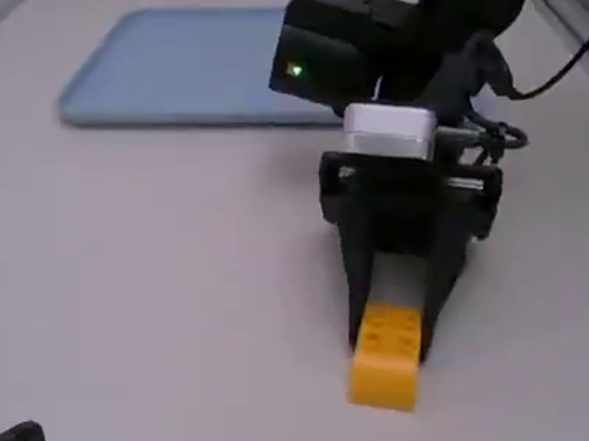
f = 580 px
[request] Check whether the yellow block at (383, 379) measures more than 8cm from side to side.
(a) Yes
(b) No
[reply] (b)
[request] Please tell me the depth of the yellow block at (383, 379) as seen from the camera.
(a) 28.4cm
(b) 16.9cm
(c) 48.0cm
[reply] (a)
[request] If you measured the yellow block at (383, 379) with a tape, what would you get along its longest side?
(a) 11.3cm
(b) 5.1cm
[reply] (b)
